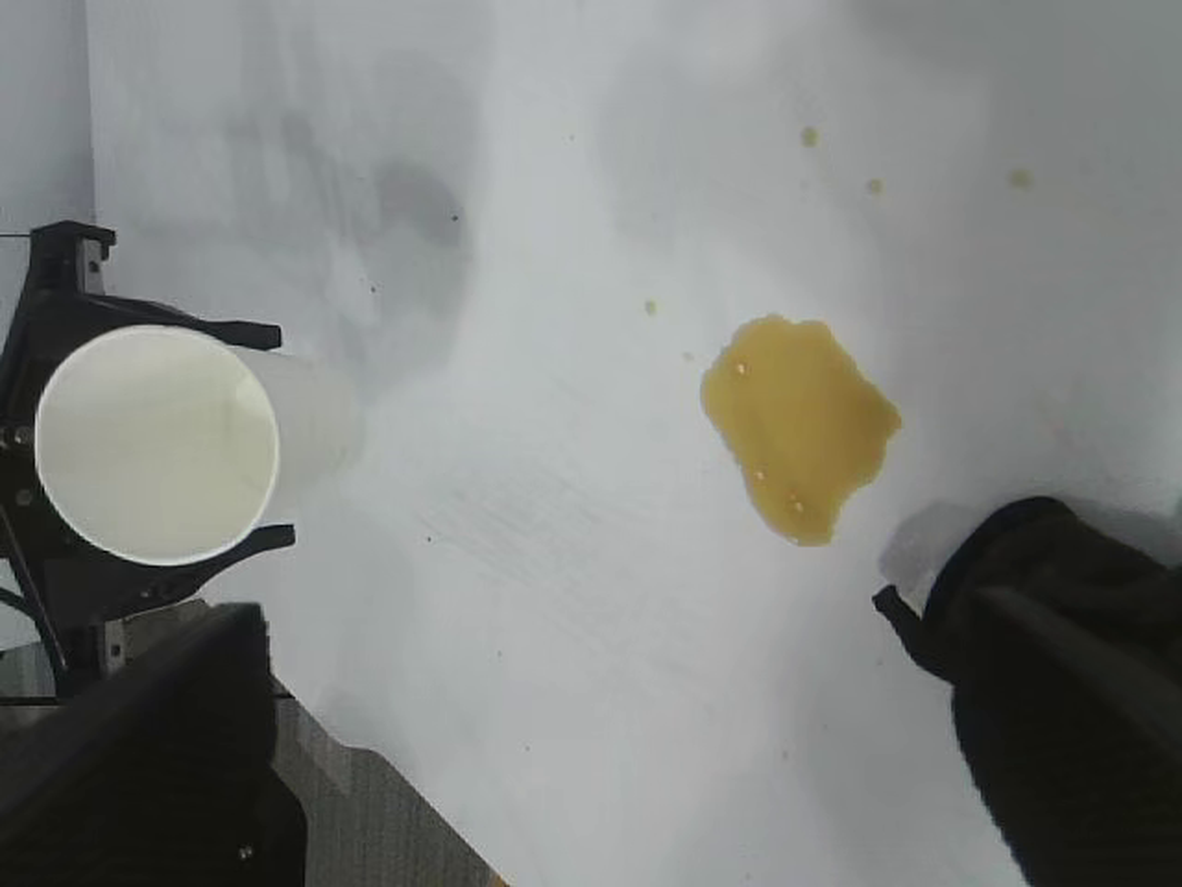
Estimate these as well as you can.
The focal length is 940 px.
How about the stain at [806, 425], does it exceed 3cm across?

yes

Give me the depth of the stain at [806, 425]. Report lengths in cm.

approximately 30.1cm

